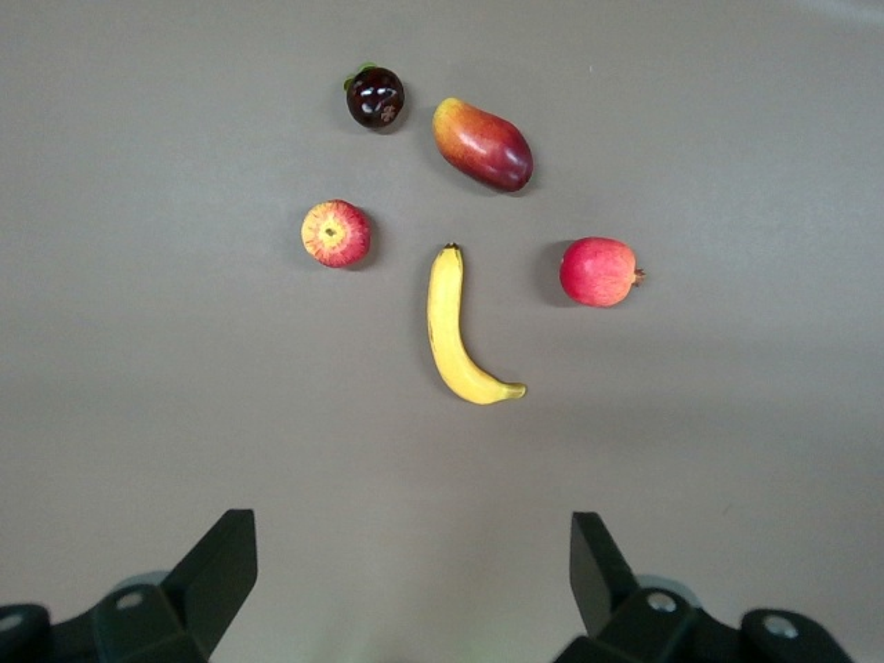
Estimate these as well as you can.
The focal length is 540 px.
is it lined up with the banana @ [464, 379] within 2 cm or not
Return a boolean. False
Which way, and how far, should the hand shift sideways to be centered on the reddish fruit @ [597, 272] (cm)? Right by 16.3 cm.
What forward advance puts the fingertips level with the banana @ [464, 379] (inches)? Approximately 17.1 in.
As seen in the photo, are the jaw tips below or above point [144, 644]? Above.
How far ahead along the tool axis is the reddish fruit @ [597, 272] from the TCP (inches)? Approximately 15.4 in.
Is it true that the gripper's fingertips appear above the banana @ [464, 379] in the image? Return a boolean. False.
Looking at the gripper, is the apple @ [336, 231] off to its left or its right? Left.
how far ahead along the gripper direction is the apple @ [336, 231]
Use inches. Approximately 15.8 in.
